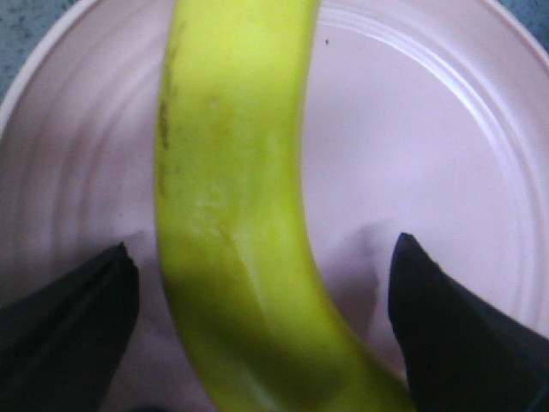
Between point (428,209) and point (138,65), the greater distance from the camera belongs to point (428,209).
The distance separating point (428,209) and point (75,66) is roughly 0.121 meters.
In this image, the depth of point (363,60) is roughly 0.152 meters.
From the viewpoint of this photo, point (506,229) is 0.153 meters away.
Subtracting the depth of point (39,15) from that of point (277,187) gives -0.041 meters.
